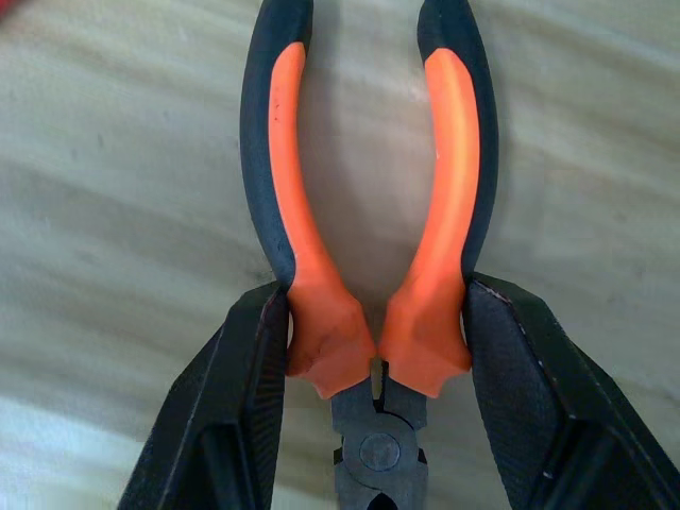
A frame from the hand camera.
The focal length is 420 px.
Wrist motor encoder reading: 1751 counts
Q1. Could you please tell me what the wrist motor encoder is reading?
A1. The wrist motor encoder is reading 1751 counts.

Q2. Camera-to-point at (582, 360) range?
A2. 6.6 centimeters.

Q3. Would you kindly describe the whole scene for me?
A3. A pair of pliers with orange and black handles and a dark metal head is seen from above against a light surface with a wood-like grain. Two black gripper fingers reach in from the bottom of the view, one on either side of the tool. A small bit of something red is just visible in the top left corner.

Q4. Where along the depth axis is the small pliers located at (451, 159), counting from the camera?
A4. 9.3 centimeters.

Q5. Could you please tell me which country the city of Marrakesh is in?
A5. Marrakesh is in Morocco.

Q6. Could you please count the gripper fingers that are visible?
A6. There are two gripper fingers visible.

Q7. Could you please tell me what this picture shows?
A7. It shows a pair of pliers with orange and black handles between the dark jaws of a gripper, above a pale wood-grained surface.

